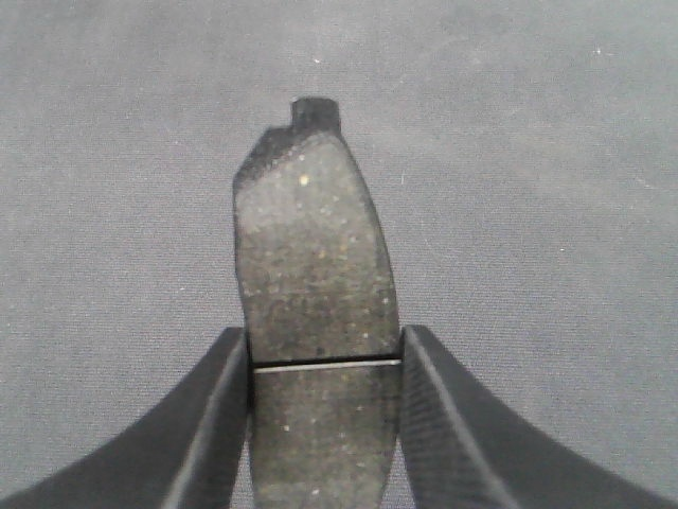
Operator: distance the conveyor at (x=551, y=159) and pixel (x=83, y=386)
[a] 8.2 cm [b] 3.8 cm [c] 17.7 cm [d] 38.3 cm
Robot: d
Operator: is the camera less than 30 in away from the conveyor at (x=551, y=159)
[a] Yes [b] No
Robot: a
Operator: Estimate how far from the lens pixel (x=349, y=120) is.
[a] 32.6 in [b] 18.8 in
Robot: b
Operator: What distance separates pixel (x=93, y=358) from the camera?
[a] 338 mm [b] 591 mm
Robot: a
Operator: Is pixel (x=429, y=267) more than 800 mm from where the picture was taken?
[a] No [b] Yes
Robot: a
